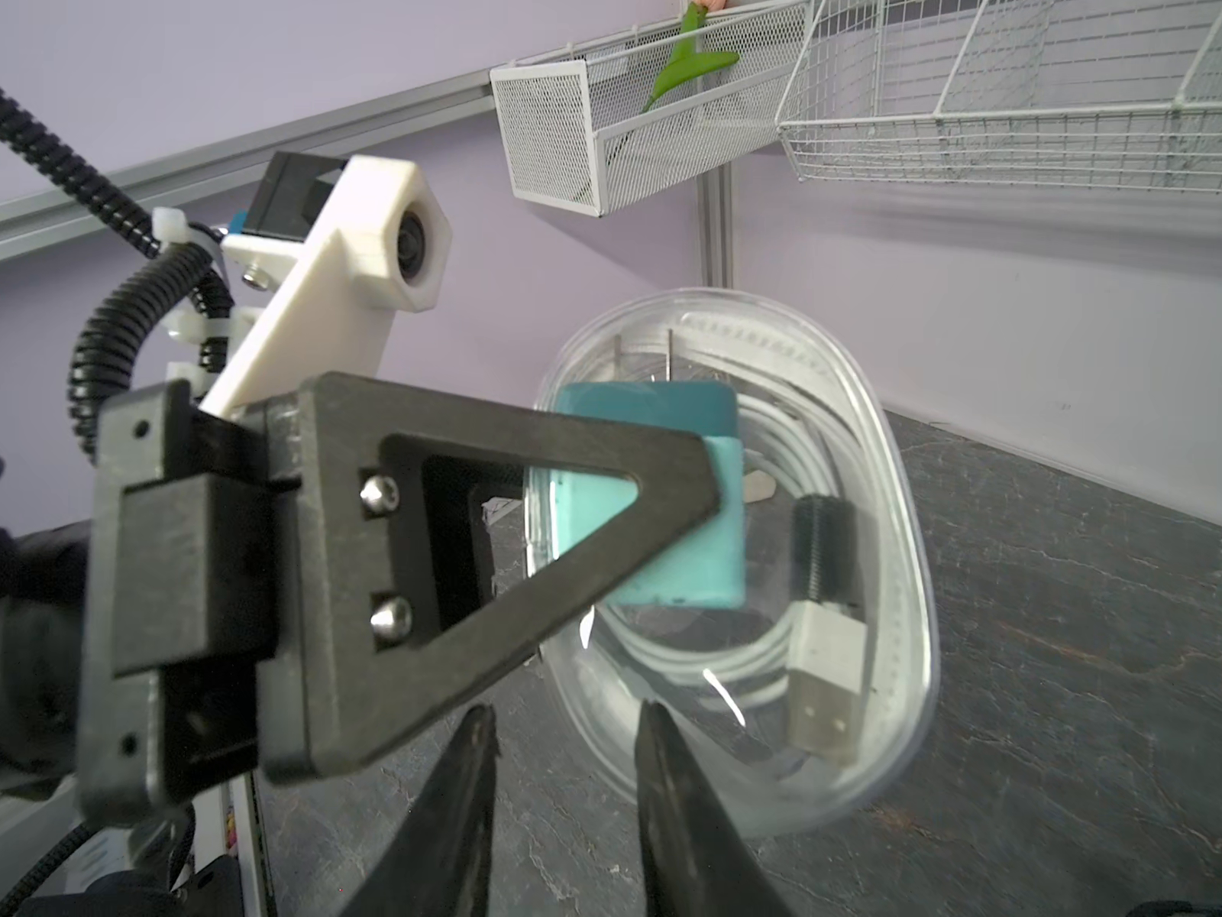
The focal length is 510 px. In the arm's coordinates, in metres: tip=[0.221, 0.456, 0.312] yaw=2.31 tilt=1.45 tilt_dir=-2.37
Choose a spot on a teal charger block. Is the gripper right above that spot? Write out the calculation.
Teal charger block: at (696, 575)
Going straight down, the gripper lands: below the picture
Gap right in the picture ≈ 0.031 m
Gap up in the picture ≈ 0.026 m
Picture right, in the arm's axes = (cos(yaw), sin(yaw)) = (cos(2.31), sin(2.31)) = (-0.674, 0.739)
Picture up, in the arm's axes = (-sin(yaw), cos(yaw)) = (-0.739, -0.674)
Move = gap right * picture right + gap up * picture up = 0.031 * (-0.674, 0.739) + 0.026 * (-0.739, -0.674) = (-0.040, 0.005) m
Target = tip + move = (0.221, 0.456) + (-0.040, 0.005) = (0.181, 0.461) m
Length of the move = sqrt((-0.040)^2 + 0.005^2) = 0.040 m
Lined up (within 0.02 m)? 0.040 >= 0.02, so no
